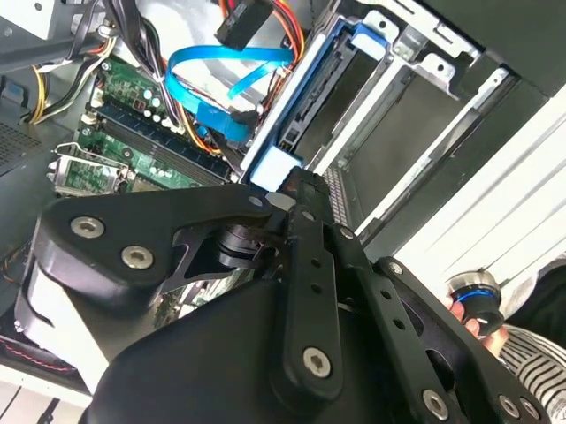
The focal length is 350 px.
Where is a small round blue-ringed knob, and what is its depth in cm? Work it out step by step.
Pixel: (473, 296)
Edges: (466, 272), (493, 332)
Size in pixels = √((493 − 466)² + (332 − 272)²) = 66 px
True size ≈ 7.5 cm
Distance = focal length × true size / size in pixels = 350 × 7.5 / 66 = 39.8 cm
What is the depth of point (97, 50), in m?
0.288
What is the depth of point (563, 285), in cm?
65.3
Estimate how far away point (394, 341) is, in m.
0.077
